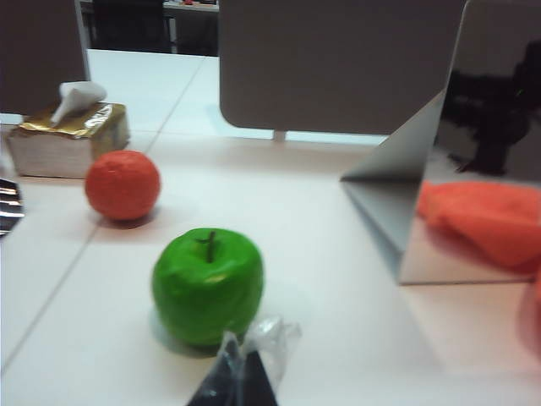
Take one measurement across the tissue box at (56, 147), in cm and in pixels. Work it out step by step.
Actual span ≈ 15.5 cm
Endpoints: (11, 156), (129, 133)
Span in the image = √((129 - 11)² + (156 - 133)²) = 120 px
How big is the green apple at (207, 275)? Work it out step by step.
Actual span ≈ 8.2 cm
Endpoints: (207, 227), (207, 345)
Span in the image = 345 - 227 = 118 px
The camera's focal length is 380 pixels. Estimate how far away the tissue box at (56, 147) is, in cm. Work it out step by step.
Depth = focal length · actual span / span in the image = 380 · 15.5 / 120 = 49.1 cm
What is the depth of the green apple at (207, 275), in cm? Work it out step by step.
Depth = focal length · actual span / span in the image = 380 · 8.2 / 118 = 26.4 cm
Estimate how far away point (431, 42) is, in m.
0.577
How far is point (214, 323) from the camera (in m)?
0.250
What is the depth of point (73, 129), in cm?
46.4
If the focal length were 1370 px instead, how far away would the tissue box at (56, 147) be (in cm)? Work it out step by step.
Depth = focal length · actual span / span in the image = 1370 · 15.5 / 120 = 177.0 cm
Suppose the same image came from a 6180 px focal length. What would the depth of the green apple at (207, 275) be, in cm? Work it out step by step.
Depth = focal length · actual span / span in the image = 6180 · 8.2 / 118 = 429.5 cm
